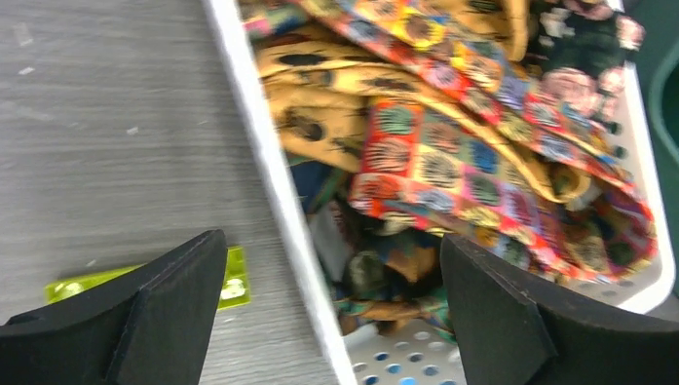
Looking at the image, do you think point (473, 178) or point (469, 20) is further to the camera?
point (469, 20)

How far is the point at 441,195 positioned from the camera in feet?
0.588

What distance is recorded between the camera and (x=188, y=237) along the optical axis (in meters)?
0.236

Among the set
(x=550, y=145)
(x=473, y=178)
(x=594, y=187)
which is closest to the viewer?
(x=473, y=178)

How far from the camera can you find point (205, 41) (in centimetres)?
23.5

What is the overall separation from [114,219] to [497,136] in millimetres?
203

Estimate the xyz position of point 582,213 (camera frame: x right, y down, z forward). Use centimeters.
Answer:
(14.2, 1.2, 24.5)

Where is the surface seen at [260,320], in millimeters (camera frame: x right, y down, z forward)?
(-47, 76, 251)

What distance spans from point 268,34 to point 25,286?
6.94 inches

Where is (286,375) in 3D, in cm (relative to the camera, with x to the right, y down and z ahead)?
(-3.2, 11.1, 25.7)

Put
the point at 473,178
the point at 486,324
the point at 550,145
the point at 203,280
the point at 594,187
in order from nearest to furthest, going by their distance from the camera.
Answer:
1. the point at 486,324
2. the point at 203,280
3. the point at 473,178
4. the point at 550,145
5. the point at 594,187

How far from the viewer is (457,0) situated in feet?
0.765

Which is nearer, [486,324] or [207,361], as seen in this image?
[486,324]

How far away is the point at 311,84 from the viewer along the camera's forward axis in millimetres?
200

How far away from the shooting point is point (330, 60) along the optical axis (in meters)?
0.201

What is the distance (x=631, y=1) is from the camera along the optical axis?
0.344m

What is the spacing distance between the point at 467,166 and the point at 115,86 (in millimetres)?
185

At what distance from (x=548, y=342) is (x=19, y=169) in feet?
0.791

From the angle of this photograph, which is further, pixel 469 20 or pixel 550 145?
pixel 469 20

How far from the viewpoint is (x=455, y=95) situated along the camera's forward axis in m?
0.203

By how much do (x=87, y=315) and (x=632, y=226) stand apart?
24.9 centimetres

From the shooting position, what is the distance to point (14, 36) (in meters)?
0.206

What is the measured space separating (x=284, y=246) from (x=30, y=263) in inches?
5.14
